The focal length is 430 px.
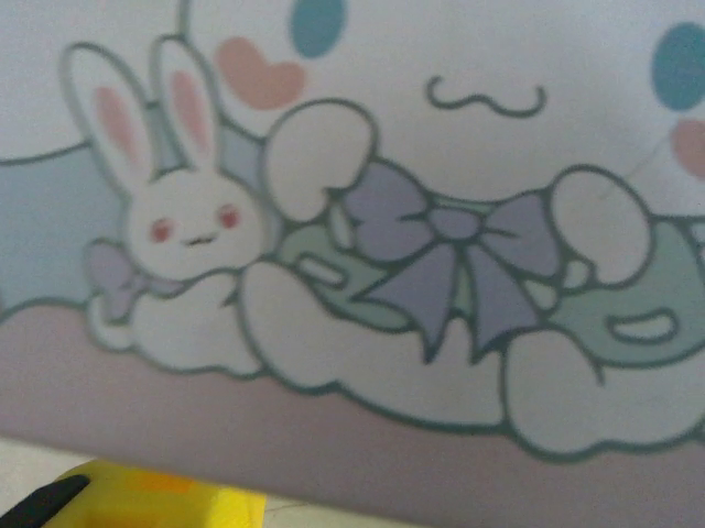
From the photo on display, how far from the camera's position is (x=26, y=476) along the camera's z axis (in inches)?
4.51
